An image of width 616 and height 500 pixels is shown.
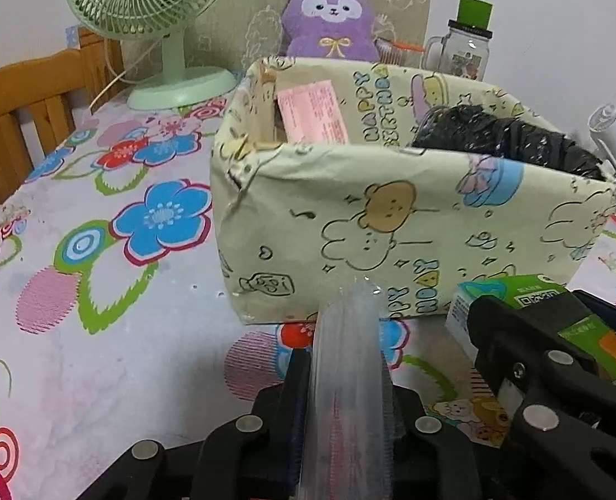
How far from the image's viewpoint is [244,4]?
47.6 centimetres

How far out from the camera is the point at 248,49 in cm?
53.5

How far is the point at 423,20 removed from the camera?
503 millimetres

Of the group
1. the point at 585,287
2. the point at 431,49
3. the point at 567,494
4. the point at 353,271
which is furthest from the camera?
the point at 431,49

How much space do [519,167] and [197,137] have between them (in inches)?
12.57

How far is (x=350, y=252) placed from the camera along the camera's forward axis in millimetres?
134

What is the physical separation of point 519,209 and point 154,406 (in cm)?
18.7

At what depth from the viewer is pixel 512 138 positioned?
16.7 cm

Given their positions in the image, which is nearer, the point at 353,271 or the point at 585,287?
the point at 353,271

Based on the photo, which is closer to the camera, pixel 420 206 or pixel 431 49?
pixel 420 206

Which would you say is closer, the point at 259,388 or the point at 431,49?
the point at 259,388

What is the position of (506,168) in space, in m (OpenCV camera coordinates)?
(0.074, -0.032, 0.111)

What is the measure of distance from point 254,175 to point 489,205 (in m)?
0.091

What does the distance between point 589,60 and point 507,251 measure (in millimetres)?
807

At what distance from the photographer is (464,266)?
147mm

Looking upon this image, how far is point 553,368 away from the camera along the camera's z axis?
0.191 feet

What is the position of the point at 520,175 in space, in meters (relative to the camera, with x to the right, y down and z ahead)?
(0.081, -0.030, 0.112)

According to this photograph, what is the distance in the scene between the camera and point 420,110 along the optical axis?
239 mm

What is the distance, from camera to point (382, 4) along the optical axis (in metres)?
0.484

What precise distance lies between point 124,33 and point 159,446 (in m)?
0.450

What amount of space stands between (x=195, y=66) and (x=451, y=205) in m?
0.558

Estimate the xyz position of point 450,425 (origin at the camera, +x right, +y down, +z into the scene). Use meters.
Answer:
(0.034, 0.042, 0.069)

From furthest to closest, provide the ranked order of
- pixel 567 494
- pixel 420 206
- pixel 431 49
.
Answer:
pixel 431 49, pixel 420 206, pixel 567 494
